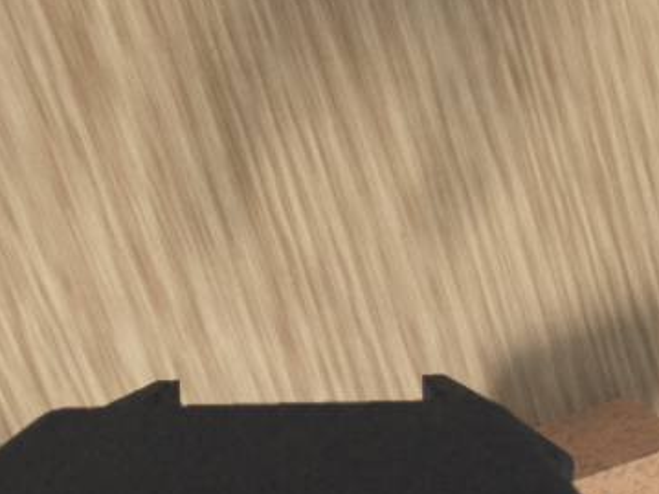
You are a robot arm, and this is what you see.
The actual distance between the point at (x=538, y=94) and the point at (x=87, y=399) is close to 197 millimeters.
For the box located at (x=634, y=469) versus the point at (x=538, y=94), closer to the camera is the box located at (x=634, y=469).
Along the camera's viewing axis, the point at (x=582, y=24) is 191 millimeters out.
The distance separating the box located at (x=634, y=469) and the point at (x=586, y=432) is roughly 23 millimeters.
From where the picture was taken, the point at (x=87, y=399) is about 204 millimeters away.
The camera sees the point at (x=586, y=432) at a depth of 187 millimeters.
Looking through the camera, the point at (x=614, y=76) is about 192 millimeters away.
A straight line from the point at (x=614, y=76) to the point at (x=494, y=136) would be 44 millimeters long.
